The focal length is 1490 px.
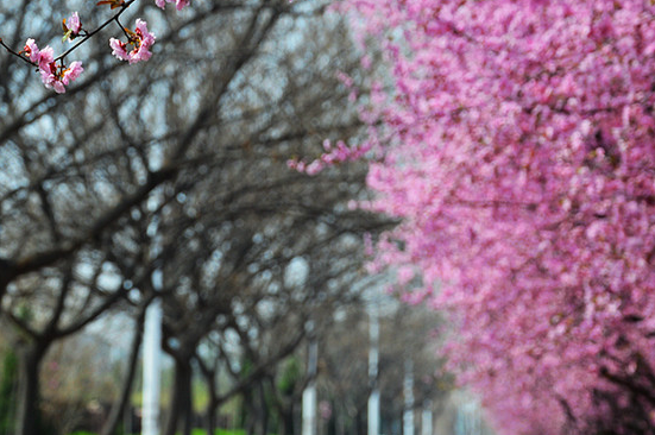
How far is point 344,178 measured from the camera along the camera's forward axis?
2154cm

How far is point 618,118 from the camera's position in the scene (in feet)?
30.7

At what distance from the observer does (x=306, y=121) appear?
731 inches

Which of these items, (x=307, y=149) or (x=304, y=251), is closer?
(x=307, y=149)

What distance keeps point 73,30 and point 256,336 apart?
42051 mm

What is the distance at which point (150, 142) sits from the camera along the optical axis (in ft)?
48.2

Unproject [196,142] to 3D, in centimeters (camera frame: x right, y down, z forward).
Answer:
(-199, -115, 2270)

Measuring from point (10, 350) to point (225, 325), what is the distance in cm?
492

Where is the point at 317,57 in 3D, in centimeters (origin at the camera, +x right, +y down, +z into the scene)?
(-13, -218, 2032)

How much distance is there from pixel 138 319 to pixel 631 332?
13.1 m

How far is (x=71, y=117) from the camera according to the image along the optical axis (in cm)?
2047

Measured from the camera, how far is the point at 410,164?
1824 centimetres

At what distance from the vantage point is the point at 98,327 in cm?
4402

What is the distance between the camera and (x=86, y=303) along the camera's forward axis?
86.8 feet

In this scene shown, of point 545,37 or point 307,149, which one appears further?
point 307,149

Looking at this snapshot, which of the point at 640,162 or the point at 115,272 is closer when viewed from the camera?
the point at 640,162

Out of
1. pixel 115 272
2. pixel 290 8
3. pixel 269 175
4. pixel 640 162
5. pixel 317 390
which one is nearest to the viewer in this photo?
pixel 640 162

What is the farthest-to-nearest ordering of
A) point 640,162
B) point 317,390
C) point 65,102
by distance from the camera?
point 317,390
point 65,102
point 640,162

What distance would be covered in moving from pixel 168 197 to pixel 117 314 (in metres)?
11.9

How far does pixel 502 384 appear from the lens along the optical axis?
103 feet

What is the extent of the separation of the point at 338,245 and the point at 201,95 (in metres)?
13.9

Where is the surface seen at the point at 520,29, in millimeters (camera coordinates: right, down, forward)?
(1416, -1385, 10948)

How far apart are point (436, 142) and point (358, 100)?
647 centimetres
